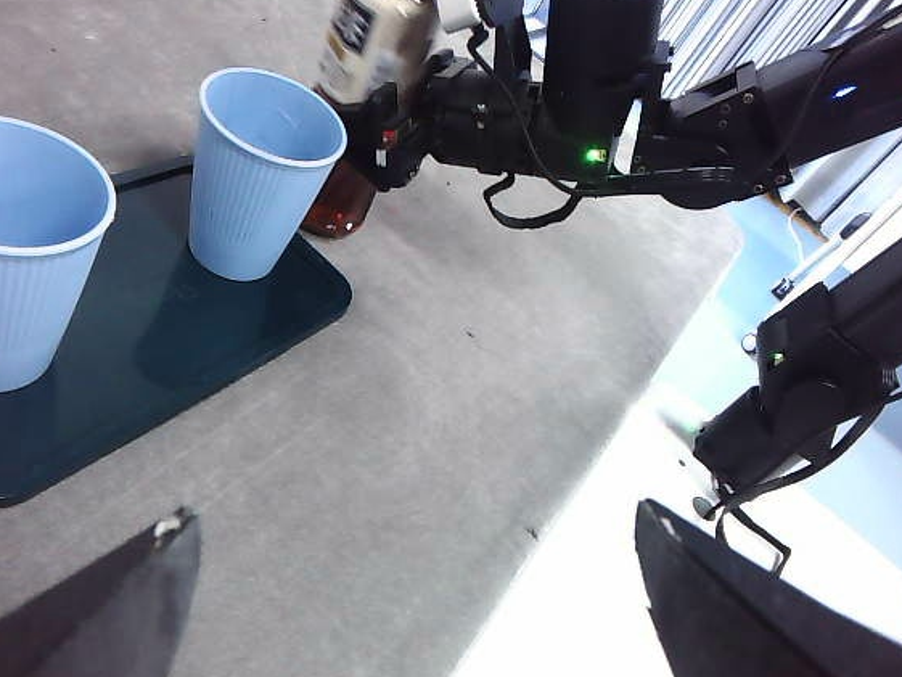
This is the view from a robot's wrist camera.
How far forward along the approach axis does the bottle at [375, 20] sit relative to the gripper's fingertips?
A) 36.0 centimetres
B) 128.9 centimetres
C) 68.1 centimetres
A
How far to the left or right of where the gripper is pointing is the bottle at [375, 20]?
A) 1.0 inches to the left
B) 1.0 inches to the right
A
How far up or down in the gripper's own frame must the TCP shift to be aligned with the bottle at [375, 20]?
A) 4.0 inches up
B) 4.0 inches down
A
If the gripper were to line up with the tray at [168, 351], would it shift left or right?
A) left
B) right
A
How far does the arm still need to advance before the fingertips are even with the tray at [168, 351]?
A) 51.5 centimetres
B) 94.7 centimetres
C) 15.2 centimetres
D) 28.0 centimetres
D
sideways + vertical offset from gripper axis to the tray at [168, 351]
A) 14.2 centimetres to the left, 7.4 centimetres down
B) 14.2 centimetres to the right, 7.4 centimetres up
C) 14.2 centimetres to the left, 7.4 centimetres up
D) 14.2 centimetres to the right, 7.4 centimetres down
A
